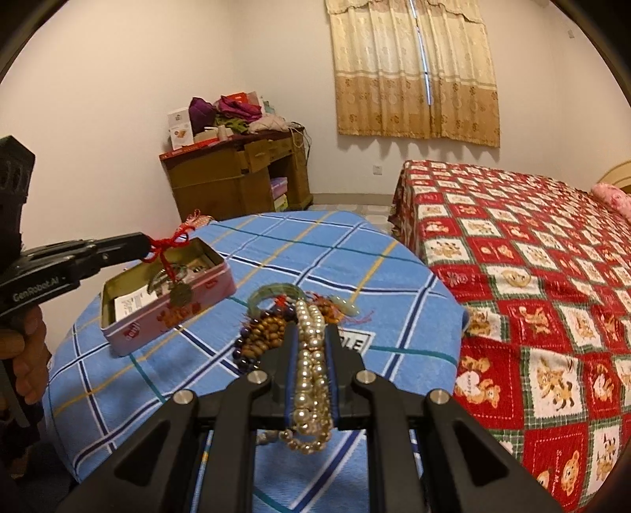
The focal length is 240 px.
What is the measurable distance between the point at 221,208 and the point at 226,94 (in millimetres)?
1250

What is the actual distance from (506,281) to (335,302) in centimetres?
23.9

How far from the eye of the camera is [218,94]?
1.539m

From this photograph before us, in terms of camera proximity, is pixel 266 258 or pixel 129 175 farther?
pixel 129 175

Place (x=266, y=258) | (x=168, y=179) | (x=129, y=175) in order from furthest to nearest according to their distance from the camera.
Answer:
(x=168, y=179) → (x=129, y=175) → (x=266, y=258)

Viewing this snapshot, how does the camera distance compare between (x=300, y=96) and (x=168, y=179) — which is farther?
(x=300, y=96)

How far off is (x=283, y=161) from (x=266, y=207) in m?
0.589

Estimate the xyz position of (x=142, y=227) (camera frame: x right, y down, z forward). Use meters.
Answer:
(-0.981, -0.247, 1.173)

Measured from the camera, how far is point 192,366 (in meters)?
0.215

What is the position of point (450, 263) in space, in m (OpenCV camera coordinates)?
(0.218, -0.009, 0.324)

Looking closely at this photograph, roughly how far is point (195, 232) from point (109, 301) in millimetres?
266

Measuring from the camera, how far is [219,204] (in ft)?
4.351

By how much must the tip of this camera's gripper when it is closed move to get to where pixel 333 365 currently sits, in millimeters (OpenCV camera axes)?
(8, -1, -45)

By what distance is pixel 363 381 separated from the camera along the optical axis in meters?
0.071

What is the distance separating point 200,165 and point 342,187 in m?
1.416

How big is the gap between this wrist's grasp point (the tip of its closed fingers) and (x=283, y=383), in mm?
57

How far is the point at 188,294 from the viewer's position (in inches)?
10.71

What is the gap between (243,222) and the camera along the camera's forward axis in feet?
1.688

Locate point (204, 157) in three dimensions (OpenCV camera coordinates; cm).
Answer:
(-58.4, -62.9, 117.2)

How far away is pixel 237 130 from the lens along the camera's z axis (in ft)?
4.517

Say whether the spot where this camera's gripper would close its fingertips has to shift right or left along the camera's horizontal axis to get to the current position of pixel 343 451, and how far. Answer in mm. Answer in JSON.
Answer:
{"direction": "right", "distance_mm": 22}

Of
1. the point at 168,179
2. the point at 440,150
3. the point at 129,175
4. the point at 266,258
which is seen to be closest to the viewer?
the point at 266,258

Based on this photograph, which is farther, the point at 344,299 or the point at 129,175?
the point at 129,175

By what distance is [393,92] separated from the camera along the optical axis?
1517 millimetres

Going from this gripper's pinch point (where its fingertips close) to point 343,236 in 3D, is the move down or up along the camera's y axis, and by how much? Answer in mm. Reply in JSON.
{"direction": "up", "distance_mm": 91}

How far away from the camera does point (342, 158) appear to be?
206.7cm

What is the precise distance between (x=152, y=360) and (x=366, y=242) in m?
0.340
